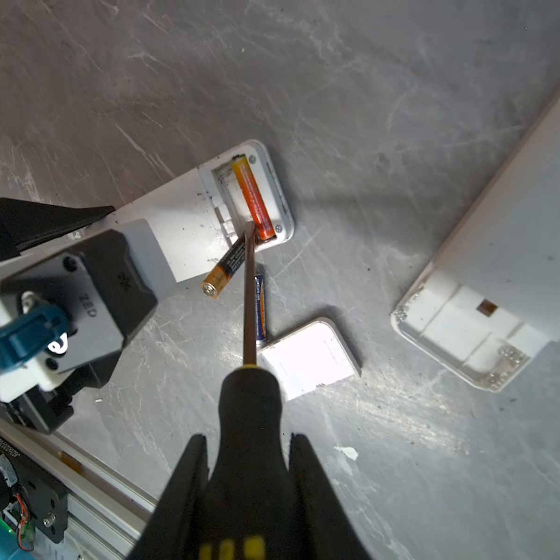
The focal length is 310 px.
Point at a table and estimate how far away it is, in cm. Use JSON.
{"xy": [441, 145], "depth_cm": 14.5}
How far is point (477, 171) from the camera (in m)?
0.14
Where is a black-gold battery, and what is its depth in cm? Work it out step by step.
Position in the image: (223, 271)
Edges: (206, 294), (244, 245)
Span in the image = sqrt((244 - 206)^2 + (294 - 245)^2) = 62 px
True span ≈ 3.2 cm
Distance from the camera = focal length * true span / span in the image = 310 * 3.2 / 62 = 16.0 cm
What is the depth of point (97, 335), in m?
0.09
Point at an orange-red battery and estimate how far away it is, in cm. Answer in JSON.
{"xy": [252, 201], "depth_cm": 17.0}
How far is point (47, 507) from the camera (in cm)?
34.2
